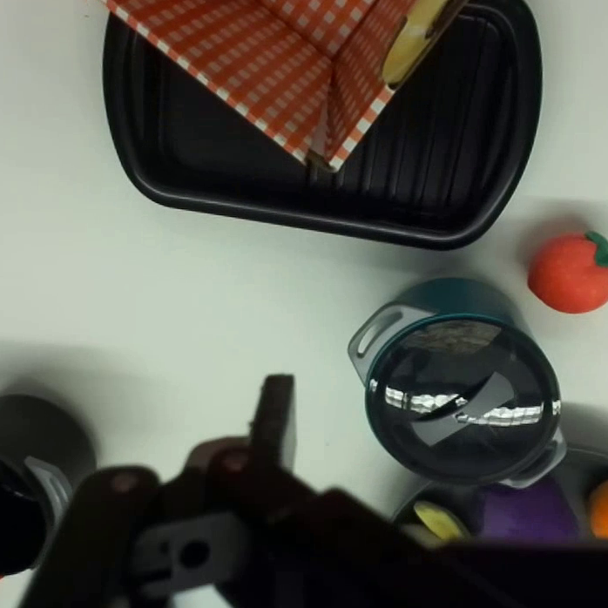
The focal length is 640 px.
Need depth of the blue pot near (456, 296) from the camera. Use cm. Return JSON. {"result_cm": 39.3}
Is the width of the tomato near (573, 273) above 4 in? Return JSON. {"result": false}
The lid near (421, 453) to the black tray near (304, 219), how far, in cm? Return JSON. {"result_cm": 16.4}
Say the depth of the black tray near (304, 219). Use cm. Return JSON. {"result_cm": 40.8}
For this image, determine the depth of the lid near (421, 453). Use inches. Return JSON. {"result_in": 15.4}
